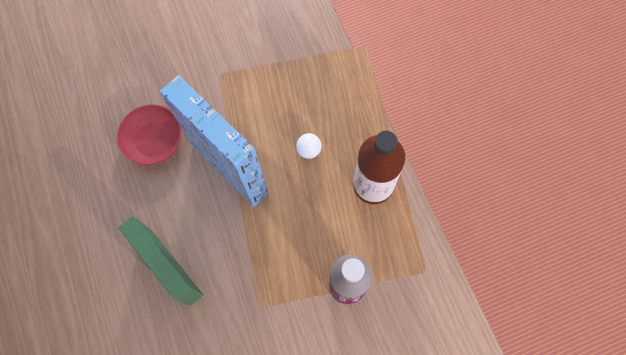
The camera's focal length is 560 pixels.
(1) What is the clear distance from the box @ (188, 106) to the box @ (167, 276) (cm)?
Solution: 14.7
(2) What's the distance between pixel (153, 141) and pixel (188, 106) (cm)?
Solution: 24.1
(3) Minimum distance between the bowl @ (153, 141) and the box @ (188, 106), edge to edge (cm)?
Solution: 1.5
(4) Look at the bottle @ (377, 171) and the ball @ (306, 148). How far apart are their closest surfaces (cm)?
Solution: 7.1
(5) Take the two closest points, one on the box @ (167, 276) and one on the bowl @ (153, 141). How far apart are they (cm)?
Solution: 10.8
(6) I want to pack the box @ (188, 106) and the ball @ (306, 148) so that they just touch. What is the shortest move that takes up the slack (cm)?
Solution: 8.1
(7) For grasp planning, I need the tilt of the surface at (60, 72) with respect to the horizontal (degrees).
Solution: 0
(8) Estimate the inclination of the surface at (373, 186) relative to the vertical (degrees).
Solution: 0
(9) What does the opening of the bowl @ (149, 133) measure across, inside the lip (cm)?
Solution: 10.6
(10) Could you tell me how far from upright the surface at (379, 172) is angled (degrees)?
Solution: 28
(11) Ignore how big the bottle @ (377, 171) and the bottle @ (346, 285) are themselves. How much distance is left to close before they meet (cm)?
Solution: 11.3
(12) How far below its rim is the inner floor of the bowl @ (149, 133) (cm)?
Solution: 2.7
